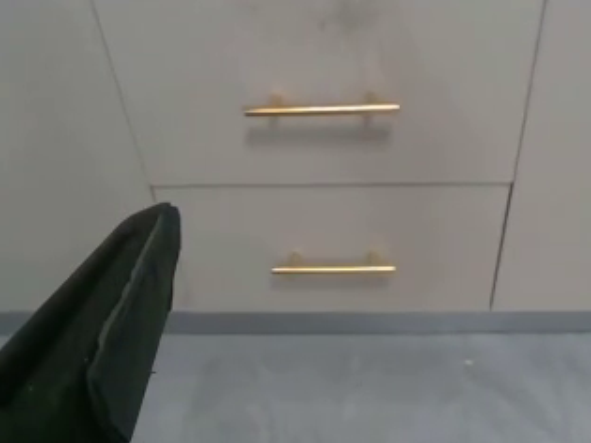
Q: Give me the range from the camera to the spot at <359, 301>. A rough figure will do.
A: 0.82 m
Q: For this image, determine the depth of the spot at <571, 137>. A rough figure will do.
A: 0.61 m
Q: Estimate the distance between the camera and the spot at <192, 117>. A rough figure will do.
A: 0.64 m
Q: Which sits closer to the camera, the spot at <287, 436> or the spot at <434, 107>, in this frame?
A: the spot at <434, 107>
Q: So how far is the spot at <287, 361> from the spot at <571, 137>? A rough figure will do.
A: 0.47 m
